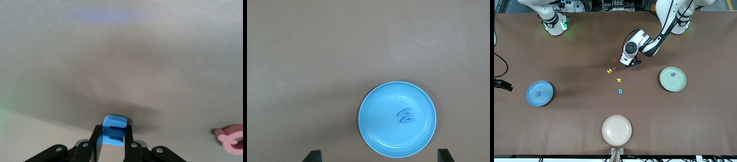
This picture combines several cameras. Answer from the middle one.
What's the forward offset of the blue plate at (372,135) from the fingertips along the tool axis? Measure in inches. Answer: 13.2
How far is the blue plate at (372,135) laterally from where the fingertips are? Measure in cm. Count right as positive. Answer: -4.1
